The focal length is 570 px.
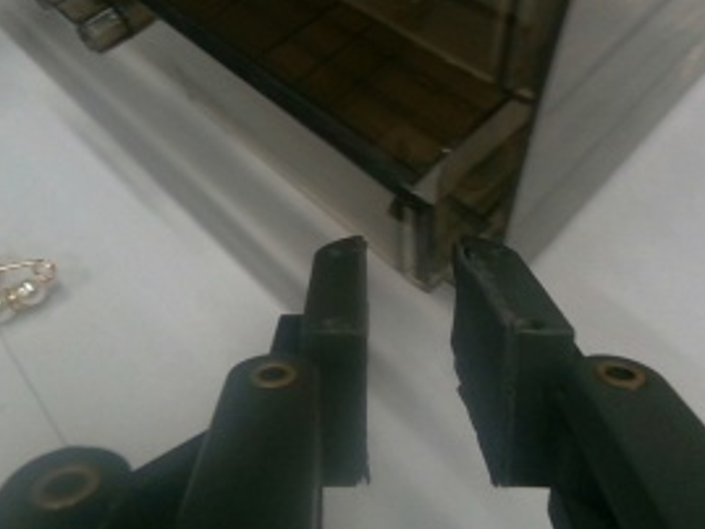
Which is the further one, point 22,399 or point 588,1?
point 22,399

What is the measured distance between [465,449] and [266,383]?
0.082 metres

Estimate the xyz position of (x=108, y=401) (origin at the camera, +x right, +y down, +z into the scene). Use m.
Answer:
(-0.062, 0.035, 0.146)

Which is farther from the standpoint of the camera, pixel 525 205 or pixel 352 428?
pixel 525 205

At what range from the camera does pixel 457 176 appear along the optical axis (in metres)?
0.084

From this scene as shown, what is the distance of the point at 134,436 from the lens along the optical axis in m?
0.142

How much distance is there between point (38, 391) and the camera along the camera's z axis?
15.0 centimetres

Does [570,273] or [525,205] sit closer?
[525,205]

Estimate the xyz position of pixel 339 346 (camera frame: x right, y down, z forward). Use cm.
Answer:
(-0.2, 1.0, 7.2)

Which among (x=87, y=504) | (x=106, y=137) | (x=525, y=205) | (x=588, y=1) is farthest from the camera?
(x=106, y=137)

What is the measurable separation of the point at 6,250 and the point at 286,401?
0.488 feet

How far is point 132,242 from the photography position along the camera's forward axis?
0.556 feet

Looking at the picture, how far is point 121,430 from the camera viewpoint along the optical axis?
0.468 feet

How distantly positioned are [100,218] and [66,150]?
3.4 cm

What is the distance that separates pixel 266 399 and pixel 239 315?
94 mm

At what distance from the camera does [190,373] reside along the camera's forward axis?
0.148 metres

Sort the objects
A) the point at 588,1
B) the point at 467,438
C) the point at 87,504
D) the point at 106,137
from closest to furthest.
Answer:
the point at 87,504, the point at 588,1, the point at 467,438, the point at 106,137

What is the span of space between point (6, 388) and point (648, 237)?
17.6 centimetres

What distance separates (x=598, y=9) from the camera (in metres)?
0.079

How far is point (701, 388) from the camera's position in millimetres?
133

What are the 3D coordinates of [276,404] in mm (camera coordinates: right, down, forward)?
(-8, 15, 62)

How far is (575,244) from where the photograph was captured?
0.507ft

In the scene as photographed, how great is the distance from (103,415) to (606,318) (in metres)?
0.130
